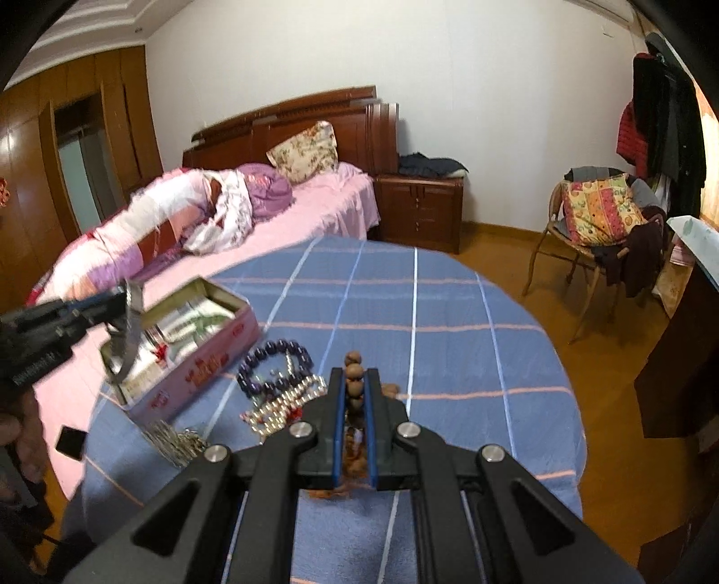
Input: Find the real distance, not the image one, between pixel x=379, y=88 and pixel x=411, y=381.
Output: ~194 cm.
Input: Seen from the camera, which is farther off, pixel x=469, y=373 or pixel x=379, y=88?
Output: Pixel x=379, y=88.
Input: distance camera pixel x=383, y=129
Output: ~142 cm.
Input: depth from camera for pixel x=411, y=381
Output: ~25 cm.
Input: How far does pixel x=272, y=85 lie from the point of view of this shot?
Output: ~156 cm.
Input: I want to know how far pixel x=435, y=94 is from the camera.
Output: ~134 cm.
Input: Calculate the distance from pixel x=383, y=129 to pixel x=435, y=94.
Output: ~47 cm.
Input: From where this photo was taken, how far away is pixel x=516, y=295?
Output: ~125 cm.
